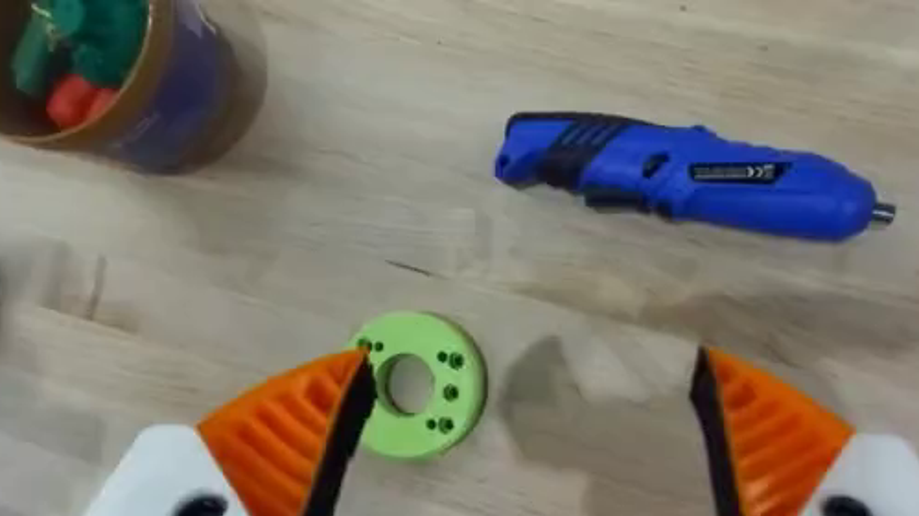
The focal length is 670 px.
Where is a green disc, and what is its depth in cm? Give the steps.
Position in the image: (402, 435)
Edges: (413, 312), (429, 456)
Span in the image = sqrt((429 - 413)**2 + (456 - 312)**2) = 145 px
Actual span ~ 8.6 cm
Depth = focal length * actual span / span in the image = 670 * 8.6 / 145 = 39.7 cm
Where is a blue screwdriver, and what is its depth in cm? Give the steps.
Position in the image: (680, 174)
Edges: (690, 220), (704, 127)
Span in the image = sqrt((704 - 690)**2 + (220 - 127)**2) = 94 px
Actual span ~ 4.8 cm
Depth = focal length * actual span / span in the image = 670 * 4.8 / 94 = 34.2 cm
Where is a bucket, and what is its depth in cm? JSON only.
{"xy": [153, 128], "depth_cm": 39.1}
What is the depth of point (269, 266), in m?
0.444
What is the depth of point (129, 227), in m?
0.464
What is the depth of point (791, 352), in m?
0.385
